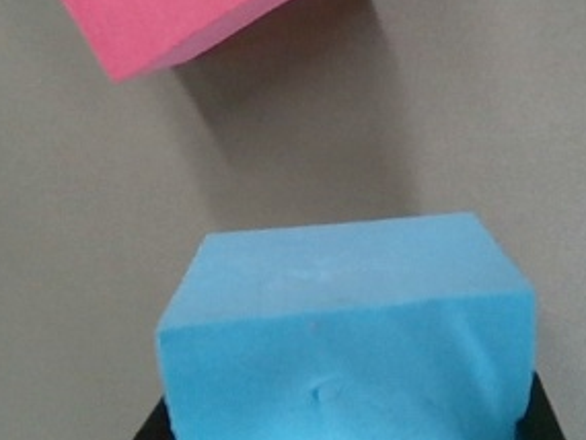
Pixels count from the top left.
Q1. i need the depth for the light blue block at (x=342, y=424)
Answer in millimeters. Format: JSON
A1. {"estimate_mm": 131}

Q2. i need the depth for point (x=463, y=360)
Answer in millimeters. Format: JSON
A2. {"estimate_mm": 128}

Q3. i need the depth for point (x=541, y=120)
Answer in millimeters. Format: JSON
A3. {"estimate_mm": 236}

Q4. i need the depth for point (x=87, y=208)
Answer in millimeters. Format: JSON
A4. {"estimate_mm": 274}

Q5. i need the depth for point (x=313, y=208)
Answer in millimeters. Format: JSON
A5. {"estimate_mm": 259}

Q6. i need the depth for point (x=358, y=155)
Answer in millimeters. Format: JSON
A6. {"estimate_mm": 251}

Q7. what is distance of point (x=105, y=186) to the camera
Answer in millimeters. Format: JSON
A7. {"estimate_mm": 271}

